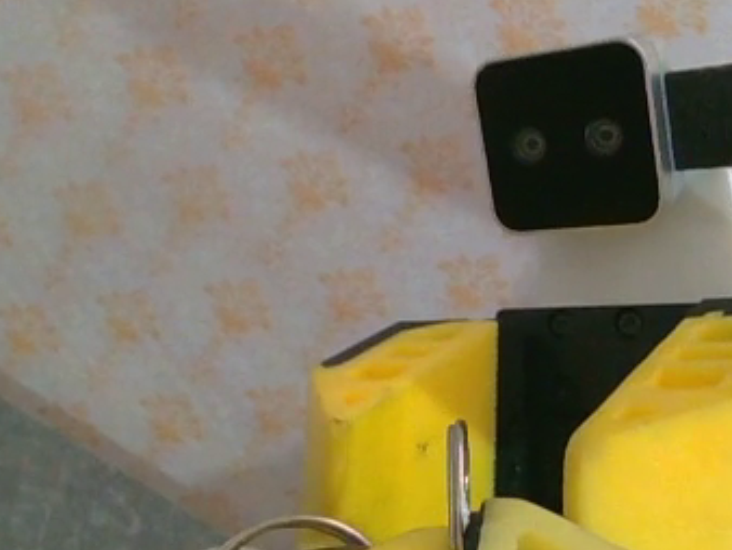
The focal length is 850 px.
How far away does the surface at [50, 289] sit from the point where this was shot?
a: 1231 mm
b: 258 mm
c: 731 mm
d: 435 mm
c
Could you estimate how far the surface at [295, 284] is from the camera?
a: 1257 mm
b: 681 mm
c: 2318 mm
b
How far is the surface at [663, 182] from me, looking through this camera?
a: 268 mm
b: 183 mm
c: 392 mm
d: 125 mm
b
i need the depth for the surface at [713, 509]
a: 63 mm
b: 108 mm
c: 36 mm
b
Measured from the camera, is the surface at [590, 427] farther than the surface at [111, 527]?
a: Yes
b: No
b
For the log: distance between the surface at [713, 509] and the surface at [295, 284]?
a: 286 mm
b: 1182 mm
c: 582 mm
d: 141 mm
c
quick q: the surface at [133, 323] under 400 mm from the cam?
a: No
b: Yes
a
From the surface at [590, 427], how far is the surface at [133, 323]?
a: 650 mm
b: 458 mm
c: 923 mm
a
